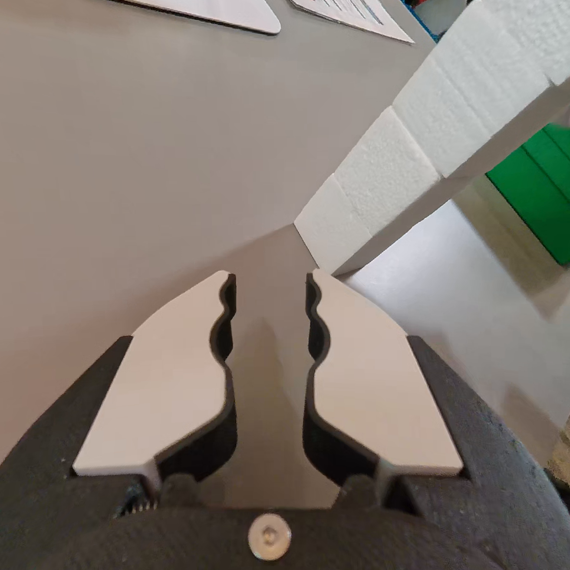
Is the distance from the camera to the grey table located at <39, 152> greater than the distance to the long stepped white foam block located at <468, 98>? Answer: Yes
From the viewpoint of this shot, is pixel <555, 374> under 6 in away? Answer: No
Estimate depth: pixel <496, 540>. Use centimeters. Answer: The camera is 5.3 cm from pixel <496, 540>.
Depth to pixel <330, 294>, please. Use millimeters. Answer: I'd say 110 mm.
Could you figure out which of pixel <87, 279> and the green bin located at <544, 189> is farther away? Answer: The green bin located at <544, 189>, by depth.
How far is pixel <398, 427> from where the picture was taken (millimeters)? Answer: I'd say 69 mm.
